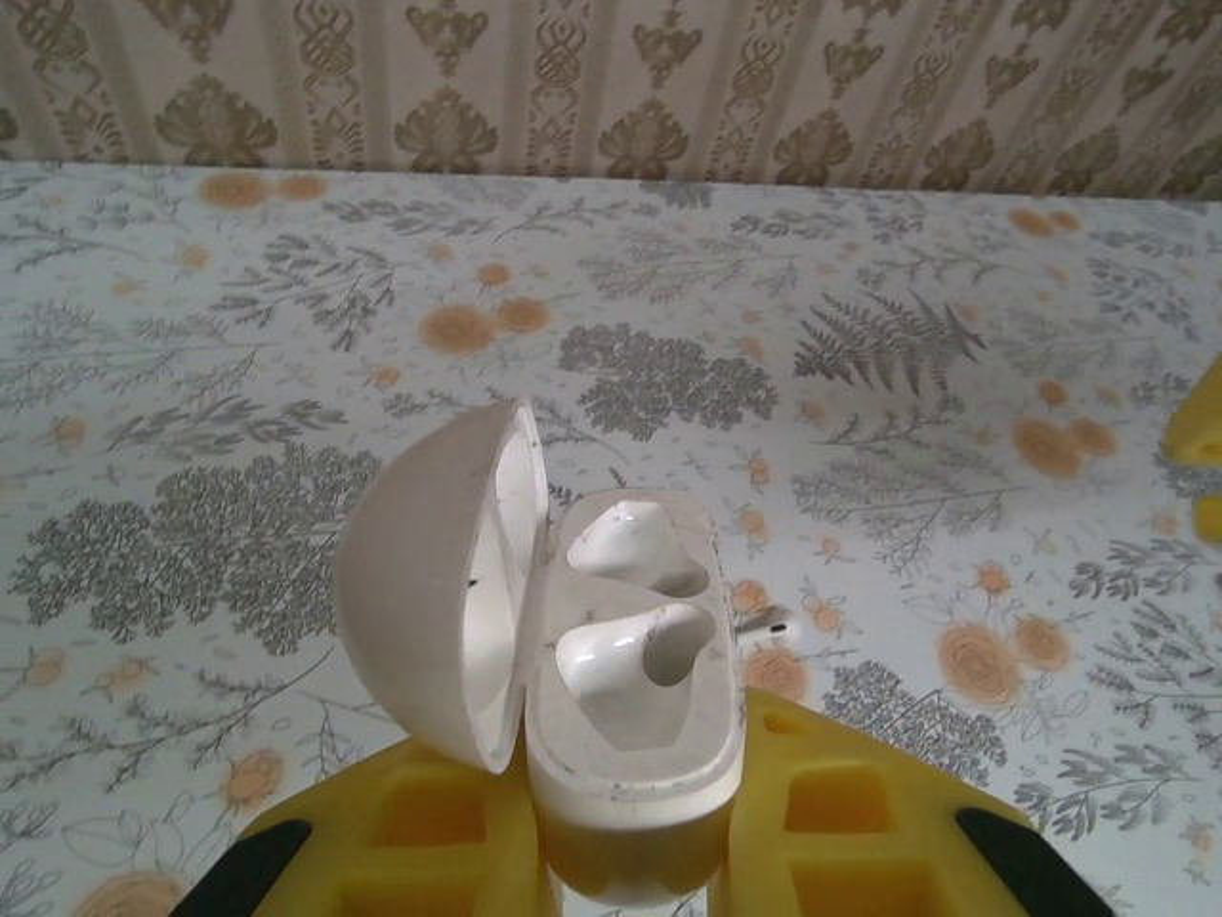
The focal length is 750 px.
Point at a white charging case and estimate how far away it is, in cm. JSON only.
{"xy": [482, 612], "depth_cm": 6.3}
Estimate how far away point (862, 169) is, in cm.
61.0
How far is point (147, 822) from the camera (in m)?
0.260
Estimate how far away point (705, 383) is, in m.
0.441
